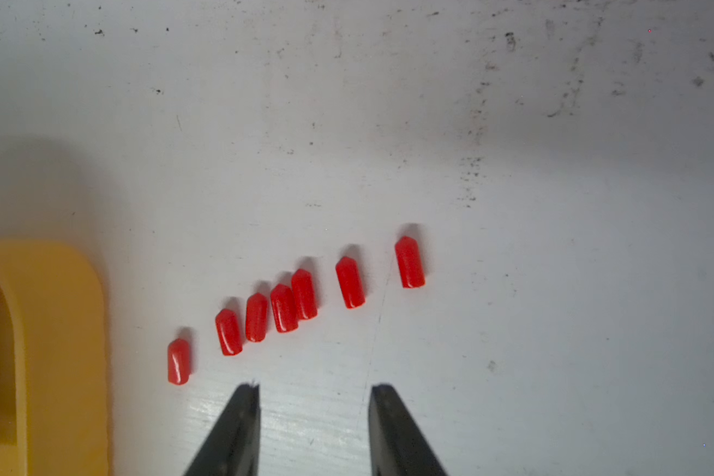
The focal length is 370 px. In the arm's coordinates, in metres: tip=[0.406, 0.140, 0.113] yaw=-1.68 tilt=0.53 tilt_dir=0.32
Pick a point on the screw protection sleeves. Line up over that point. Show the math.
Screw protection sleeves: at (349, 283)
Spot straight below the gripper: (352, 303)
Gap right in the image ≈ -0.001 m
Gap up in the image ≈ 0.010 m
Image right, in the arm's axes = (cos(yaw), sin(yaw)) = (cos(-1.68), sin(-1.68)) = (-0.109, -0.994)
Image up, in the arm's axes = (-sin(yaw), cos(yaw)) = (0.994, -0.109)
Move = gap right × image right + gap up × image up = -0.001 × (-0.109, -0.994) + 0.010 × (0.994, -0.109) = (0.010, 0.000) m
Goal = tip + move = (0.406, 0.140) + (0.010, 0.000) = (0.416, 0.140) m
Distance to move = √(0.010² + 0.000²) = 0.010 m
Lined up to begin with (within 0.02 m)? 0.010 < 0.02, so yes
